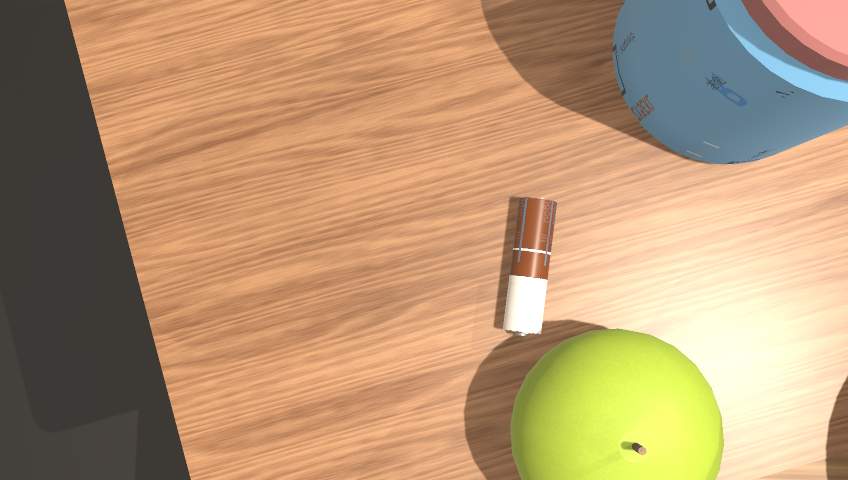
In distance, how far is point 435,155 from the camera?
0.411 m

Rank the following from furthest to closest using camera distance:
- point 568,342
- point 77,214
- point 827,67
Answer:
point 77,214, point 568,342, point 827,67

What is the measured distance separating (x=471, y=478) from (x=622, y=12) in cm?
18.2

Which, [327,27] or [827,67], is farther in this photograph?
[327,27]

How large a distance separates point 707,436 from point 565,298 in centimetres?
8.3

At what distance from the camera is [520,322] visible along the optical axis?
394mm

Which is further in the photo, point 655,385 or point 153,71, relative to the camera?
point 153,71

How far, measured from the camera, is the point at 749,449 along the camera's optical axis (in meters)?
0.406

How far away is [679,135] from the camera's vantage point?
383 millimetres

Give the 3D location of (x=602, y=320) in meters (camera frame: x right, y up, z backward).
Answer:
(0.068, -0.031, -0.408)

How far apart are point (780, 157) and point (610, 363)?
122mm

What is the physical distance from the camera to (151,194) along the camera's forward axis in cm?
40.9

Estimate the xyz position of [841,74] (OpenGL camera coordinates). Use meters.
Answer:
(0.105, 0.042, -0.270)

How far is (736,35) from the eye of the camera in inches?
11.07

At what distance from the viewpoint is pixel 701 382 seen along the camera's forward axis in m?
0.357

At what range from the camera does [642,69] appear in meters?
0.369

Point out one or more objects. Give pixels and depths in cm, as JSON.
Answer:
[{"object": "battery", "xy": [529, 266], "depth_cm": 39.5}]

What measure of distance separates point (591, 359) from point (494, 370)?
62 millimetres
